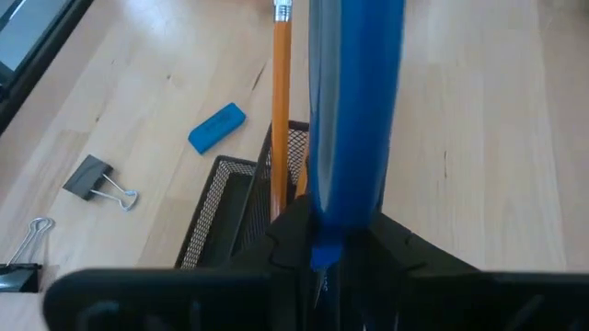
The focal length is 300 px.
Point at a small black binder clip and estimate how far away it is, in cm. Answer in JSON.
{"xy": [88, 177], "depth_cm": 23.8}
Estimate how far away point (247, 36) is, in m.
0.30
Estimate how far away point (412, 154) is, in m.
0.23
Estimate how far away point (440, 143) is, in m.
0.23
